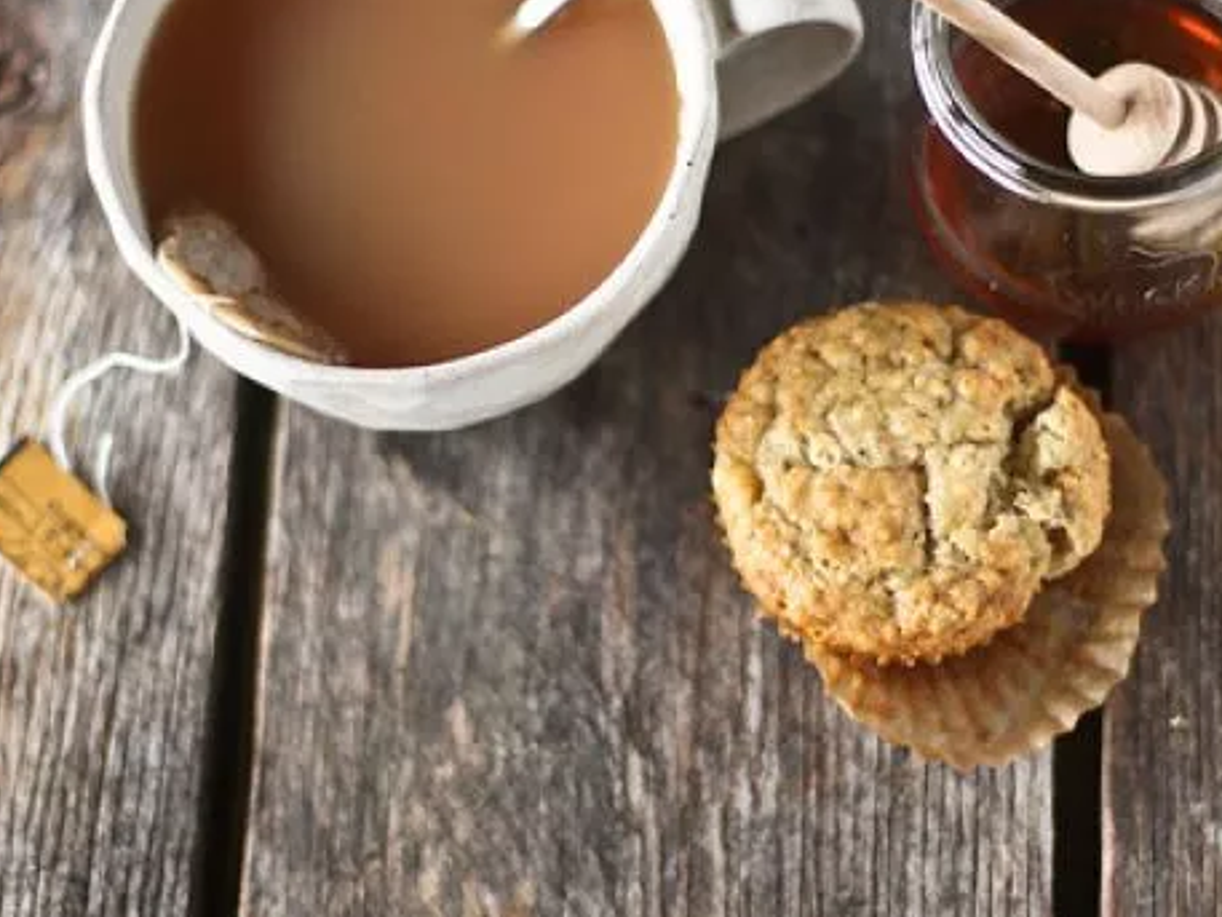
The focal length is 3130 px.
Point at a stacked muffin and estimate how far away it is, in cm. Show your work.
Pixel: (942, 525)
Edges: (776, 343), (1097, 701)
Apparent size = sqrt((1097 - 776)^2 + (701 - 343)^2) = 481 px
Actual size ≈ 8.6 cm
Depth = focal length * actual size / apparent size = 3130 * 8.6 / 481 = 56.0 cm
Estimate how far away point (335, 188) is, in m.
0.56
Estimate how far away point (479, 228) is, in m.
0.55
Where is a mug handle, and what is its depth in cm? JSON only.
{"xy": [779, 30], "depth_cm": 57.0}
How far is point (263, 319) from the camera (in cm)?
54.7
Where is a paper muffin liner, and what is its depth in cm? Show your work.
Pixel: (1033, 648)
Edges: (907, 747), (1169, 522)
Apparent size = sqrt((1169 - 907)^2 + (747 - 522)^2) = 345 px
Actual size ≈ 6.3 cm
Depth = focal length * actual size / apparent size = 3130 * 6.3 / 345 = 57.2 cm
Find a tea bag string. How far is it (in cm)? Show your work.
Pixel: (86, 380)
Edges: (57, 461), (177, 316)
Apparent size = sqrt((177 - 57)^2 + (461 - 316)^2) = 188 px
Actual size ≈ 3.6 cm
Depth = focal length * actual size / apparent size = 3130 * 3.6 / 188 = 59.9 cm
